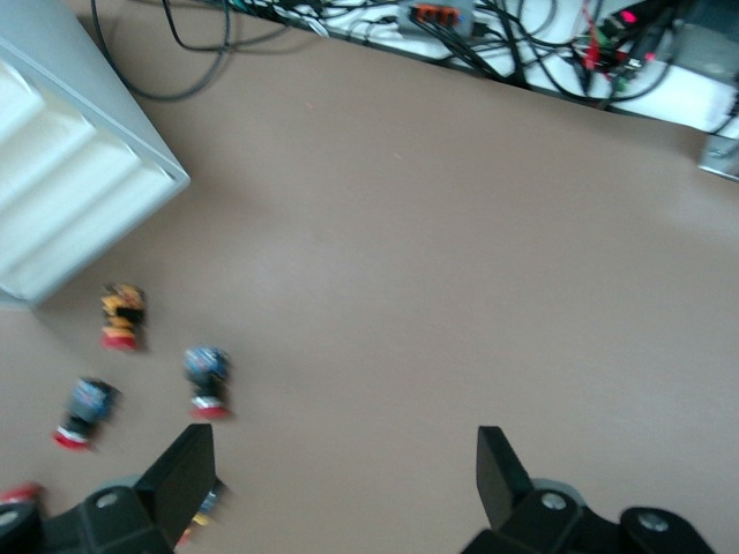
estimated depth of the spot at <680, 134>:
19.7 in.
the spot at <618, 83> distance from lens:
20.3 in.
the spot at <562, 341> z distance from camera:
19.0 in.
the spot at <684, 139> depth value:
19.6 in.
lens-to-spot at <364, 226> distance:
21.3 in.
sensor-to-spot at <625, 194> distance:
19.6 in.
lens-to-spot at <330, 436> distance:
19.9 in.
